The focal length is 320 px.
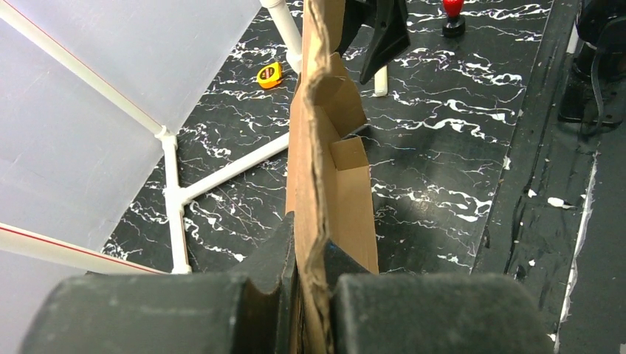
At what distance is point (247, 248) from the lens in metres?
0.566

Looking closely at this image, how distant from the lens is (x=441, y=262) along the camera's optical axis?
437mm

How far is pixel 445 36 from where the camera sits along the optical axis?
2.017ft

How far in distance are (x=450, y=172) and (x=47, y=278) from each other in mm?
796

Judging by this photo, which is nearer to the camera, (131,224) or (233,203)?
(233,203)

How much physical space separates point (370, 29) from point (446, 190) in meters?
0.423

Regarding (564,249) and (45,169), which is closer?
(564,249)

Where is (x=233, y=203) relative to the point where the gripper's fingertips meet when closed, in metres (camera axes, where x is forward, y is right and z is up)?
(0.477, -0.142, -0.027)

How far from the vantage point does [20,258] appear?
0.599 meters

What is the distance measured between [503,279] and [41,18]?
2.505ft

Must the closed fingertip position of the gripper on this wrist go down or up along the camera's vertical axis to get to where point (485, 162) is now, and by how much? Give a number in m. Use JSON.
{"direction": "up", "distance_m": 0.044}

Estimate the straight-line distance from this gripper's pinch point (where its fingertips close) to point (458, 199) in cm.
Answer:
39.0

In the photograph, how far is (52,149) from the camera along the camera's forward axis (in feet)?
1.979

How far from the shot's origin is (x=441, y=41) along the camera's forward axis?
614 millimetres

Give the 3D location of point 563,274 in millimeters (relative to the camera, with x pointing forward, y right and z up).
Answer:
(381, 310, -114)

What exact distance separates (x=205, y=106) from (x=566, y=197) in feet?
2.450

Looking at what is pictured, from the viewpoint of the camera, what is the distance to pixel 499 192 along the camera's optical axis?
17.85 inches

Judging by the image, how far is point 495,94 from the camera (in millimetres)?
520

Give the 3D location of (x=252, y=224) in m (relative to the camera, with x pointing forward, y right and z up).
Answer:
(0.586, -0.101, -0.081)

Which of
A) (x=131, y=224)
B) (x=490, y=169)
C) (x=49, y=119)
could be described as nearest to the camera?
(x=490, y=169)

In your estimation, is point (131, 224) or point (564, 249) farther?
point (131, 224)

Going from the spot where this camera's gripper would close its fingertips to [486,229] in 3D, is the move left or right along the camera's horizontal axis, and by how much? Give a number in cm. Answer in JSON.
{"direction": "right", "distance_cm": 25.0}

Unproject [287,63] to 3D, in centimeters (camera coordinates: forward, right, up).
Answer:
(76.1, -4.7, 27.8)

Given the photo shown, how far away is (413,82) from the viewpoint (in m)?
0.595

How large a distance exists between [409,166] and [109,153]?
0.621 meters

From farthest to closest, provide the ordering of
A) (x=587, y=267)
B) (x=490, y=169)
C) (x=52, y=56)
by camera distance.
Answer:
(x=52, y=56), (x=490, y=169), (x=587, y=267)

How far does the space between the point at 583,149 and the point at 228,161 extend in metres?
0.605
